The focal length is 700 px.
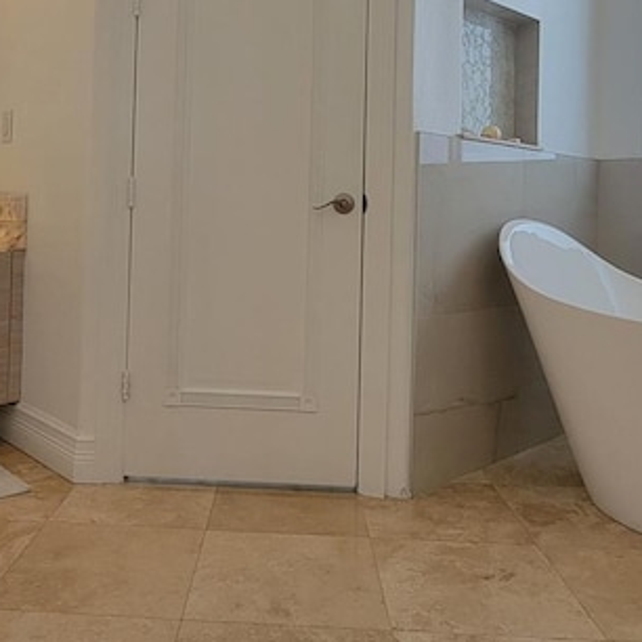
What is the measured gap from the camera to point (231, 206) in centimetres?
219

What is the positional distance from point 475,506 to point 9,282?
1.75 m

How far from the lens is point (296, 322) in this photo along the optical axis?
89.2 inches

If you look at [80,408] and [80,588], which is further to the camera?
[80,408]

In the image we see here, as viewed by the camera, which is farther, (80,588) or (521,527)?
(521,527)

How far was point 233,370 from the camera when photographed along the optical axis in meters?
2.29

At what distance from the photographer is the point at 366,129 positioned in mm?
2150

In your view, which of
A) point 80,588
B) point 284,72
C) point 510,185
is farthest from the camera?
point 510,185

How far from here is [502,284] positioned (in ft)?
8.47

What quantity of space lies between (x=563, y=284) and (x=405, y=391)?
0.74m

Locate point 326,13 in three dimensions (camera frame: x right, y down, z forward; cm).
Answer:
(2, -98, 208)

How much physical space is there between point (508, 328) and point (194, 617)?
4.95 ft

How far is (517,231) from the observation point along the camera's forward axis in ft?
8.05

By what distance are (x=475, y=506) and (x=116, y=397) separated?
1161 mm

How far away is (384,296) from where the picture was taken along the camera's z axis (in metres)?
2.25

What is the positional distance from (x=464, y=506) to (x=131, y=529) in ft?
3.27

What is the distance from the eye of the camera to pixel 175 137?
2154 millimetres

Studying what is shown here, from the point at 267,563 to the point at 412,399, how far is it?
2.28 ft

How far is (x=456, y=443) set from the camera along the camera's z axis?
250 cm

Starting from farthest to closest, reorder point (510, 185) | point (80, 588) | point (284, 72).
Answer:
point (510, 185) > point (284, 72) > point (80, 588)

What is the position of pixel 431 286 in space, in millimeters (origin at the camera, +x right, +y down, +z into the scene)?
(343, -129, 2296)

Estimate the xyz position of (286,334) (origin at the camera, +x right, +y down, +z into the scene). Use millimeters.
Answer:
(-118, 26, 2271)
